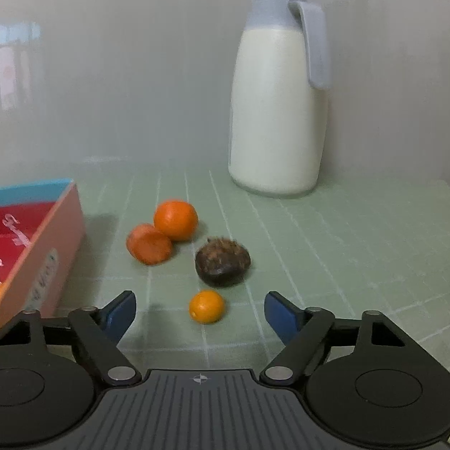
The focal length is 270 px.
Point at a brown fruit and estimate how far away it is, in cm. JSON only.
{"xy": [221, 262], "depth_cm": 18.8}
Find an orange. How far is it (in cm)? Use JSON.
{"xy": [175, 218], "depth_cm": 22.7}
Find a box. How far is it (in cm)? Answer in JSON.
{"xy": [16, 238], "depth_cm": 23.9}
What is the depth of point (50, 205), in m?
0.24
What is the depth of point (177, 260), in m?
0.23
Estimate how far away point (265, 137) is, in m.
0.29
